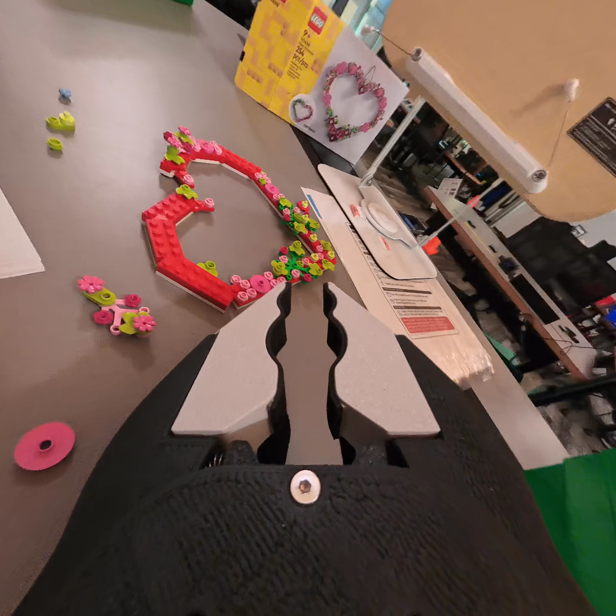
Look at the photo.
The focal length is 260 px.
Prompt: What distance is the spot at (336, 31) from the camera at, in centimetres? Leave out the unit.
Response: 35.6

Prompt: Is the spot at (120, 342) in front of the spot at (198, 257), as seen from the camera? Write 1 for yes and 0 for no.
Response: 1

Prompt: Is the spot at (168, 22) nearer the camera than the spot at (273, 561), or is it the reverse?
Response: spot at (273, 561)

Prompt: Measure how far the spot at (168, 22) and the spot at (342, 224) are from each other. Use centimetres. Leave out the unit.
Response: 41.5

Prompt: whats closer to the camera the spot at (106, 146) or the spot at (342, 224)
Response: spot at (106, 146)

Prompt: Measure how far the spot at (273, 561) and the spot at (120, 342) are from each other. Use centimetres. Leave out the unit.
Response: 13.0

